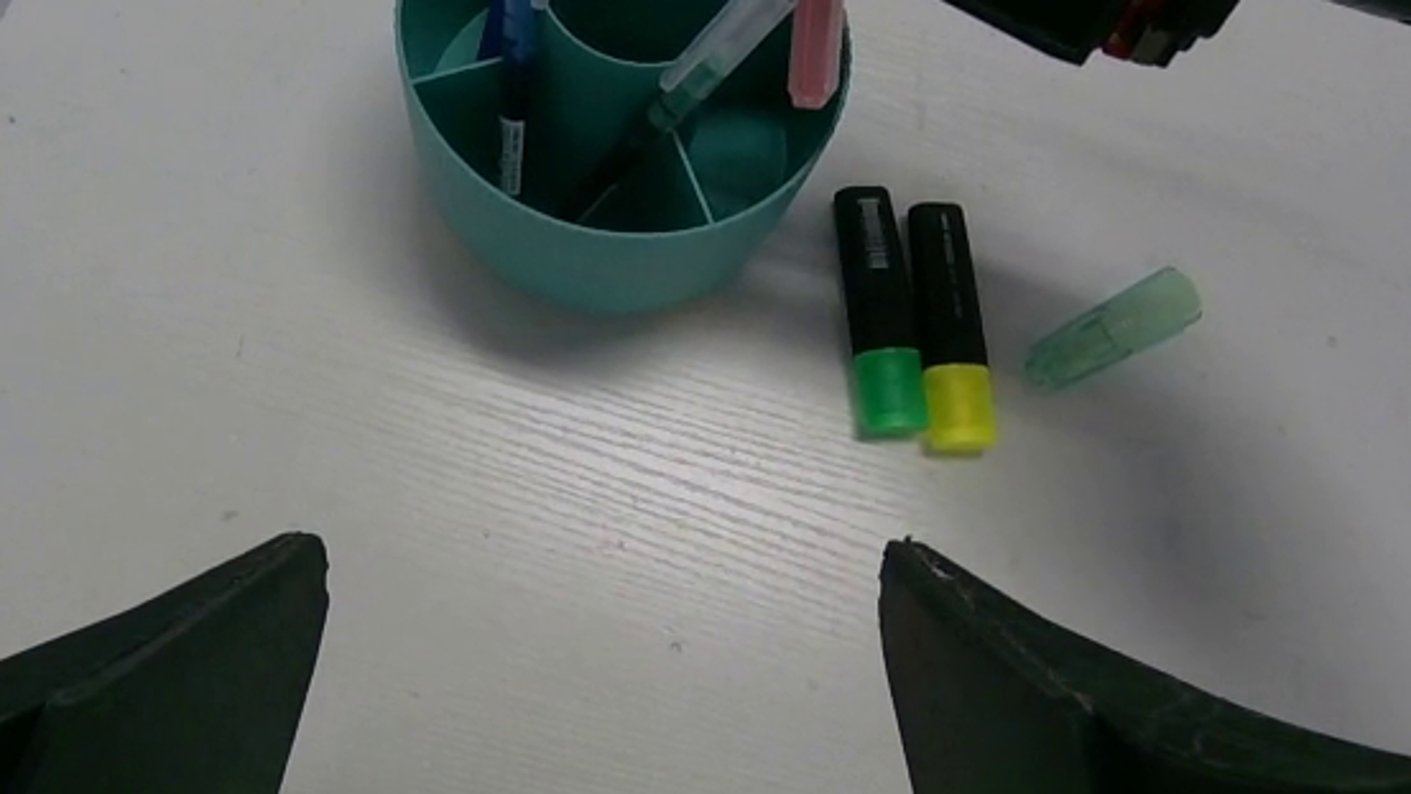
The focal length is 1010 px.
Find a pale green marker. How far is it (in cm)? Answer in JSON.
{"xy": [1113, 328], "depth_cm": 41.1}
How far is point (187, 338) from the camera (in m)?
0.38
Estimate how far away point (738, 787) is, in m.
0.36
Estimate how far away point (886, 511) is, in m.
0.40
